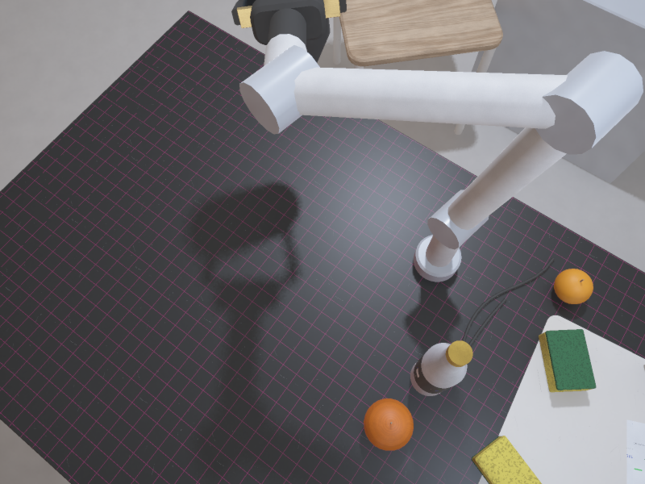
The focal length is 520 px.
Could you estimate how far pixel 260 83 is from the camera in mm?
489

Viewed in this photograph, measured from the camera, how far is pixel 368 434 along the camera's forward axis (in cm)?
78.3

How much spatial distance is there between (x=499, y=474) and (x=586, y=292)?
0.322 metres

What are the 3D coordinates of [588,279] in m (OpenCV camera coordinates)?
(0.437, 0.062, 0.860)

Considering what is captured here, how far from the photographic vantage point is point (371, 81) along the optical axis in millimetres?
475

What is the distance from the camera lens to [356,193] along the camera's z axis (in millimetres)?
985

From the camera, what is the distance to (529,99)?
43.9cm

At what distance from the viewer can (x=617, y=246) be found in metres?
1.703

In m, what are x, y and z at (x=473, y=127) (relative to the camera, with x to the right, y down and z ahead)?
(0.544, -0.410, 1.880)

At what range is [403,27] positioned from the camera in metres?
1.468

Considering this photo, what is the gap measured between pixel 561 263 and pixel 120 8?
1.986 metres

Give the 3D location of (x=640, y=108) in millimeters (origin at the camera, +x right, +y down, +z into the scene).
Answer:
(901, -378, 1481)

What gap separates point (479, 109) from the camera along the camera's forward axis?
0.454 metres

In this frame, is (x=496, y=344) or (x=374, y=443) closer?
(x=374, y=443)

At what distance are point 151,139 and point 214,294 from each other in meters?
0.351

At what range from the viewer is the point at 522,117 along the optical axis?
1.471 ft

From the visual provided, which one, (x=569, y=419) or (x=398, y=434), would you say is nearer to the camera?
(x=398, y=434)

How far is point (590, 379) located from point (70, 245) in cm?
91.4

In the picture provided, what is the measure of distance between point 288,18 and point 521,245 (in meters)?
0.593

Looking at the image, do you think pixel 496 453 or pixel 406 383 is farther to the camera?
pixel 406 383

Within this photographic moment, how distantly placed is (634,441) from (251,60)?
3.236 feet
